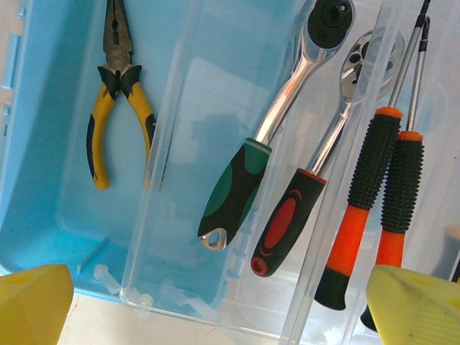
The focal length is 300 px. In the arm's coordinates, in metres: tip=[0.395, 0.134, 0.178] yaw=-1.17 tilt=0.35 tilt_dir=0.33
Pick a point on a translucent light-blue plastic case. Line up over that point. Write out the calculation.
Translucent light-blue plastic case: at (35, 219)
Spot straight below the gripper: (216, 221)
Gap right in the picture ≈ -0.135 m
Gap up in the picture ≈ -0.017 m
Picture right, in the arm's axes = (cos(yaw), sin(yaw)) = (cos(-1.17), sin(-1.17)) = (0.390, -0.921)
Picture up, in the arm's axes = (-sin(yaw), cos(yaw)) = (0.921, 0.390)
Move = gap right × picture right + gap up × picture up = -0.135 × (0.390, -0.921) + (-0.017) × (0.921, 0.390) = (-0.068, 0.118) m
Goal = tip + move = (0.395, 0.134) + (-0.068, 0.118) = (0.327, 0.252) m
Distance to move = √((-0.068)² + 0.118²) = 0.136 m
Lined up to begin with (within 0.02 m)? 0.136 ≥ 0.02, so no
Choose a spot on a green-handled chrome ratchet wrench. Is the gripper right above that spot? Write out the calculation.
Green-handled chrome ratchet wrench: at (237, 181)
Spot straight below the gripper: (216, 221)
Gap right in the picture ≈ 0.012 m
Gap up in the picture ≈ 0.022 m
Picture right, in the arm's axes = (cos(yaw), sin(yaw)) = (cos(-1.17), sin(-1.17)) = (0.390, -0.921)
Picture up, in the arm's axes = (-sin(yaw), cos(yaw)) = (0.921, 0.390)
Move = gap right × picture right + gap up × picture up = 0.012 × (0.390, -0.921) + 0.022 × (0.921, 0.390) = (0.025, -0.002) m
Goal = tip + move = (0.395, 0.134) + (0.025, -0.002) = (0.420, 0.132) m
Distance to move = √(0.025² + (-0.002)²) = 0.025 m
Lined up (within 0.02 m)? 0.025 ≥ 0.02, so no
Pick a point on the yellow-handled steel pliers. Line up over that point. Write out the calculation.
Yellow-handled steel pliers: at (119, 76)
Spot straight below the gripper: (216, 221)
Gap right in the picture ≈ -0.074 m
Gap up in the picture ≈ 0.092 m
Picture right, in the arm's axes = (cos(yaw), sin(yaw)) = (cos(-1.17), sin(-1.17)) = (0.390, -0.921)
Picture up, in the arm's axes = (-sin(yaw), cos(yaw)) = (0.921, 0.390)
Move = gap right × picture right + gap up × picture up = -0.074 × (0.390, -0.921) + 0.092 × (0.921, 0.390) = (0.056, 0.104) m
Goal = tip + move = (0.395, 0.134) + (0.056, 0.104) = (0.451, 0.238) m
Distance to move = √(0.056² + 0.104²) = 0.118 m
Lined up to begin with (within 0.02 m)? 0.118 ≥ 0.02, so no
